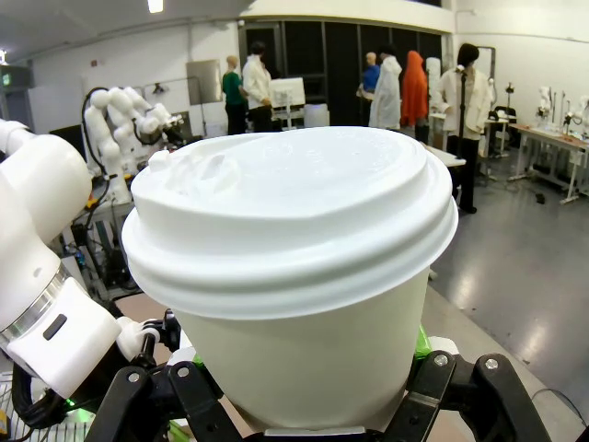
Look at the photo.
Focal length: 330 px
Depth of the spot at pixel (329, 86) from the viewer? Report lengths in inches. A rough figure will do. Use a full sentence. Measured from the camera, the spot at pixel (329, 86) is 242 in away.
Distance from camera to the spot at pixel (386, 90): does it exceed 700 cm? no
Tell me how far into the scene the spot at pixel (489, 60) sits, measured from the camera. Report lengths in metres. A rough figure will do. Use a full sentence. Relative to the camera, the spot at pixel (489, 60) sits at a depth of 5.15 m.
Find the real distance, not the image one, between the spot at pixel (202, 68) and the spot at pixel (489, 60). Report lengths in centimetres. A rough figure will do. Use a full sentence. The distance from the spot at pixel (202, 68) to the spot at pixel (489, 60) is 544 cm.
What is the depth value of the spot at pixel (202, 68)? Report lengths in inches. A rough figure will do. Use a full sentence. The distance between the lens and the spot at pixel (202, 68) is 214 in.
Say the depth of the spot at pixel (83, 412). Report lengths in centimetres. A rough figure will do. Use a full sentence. The estimated depth of the spot at pixel (83, 412) from the camera is 63 cm.
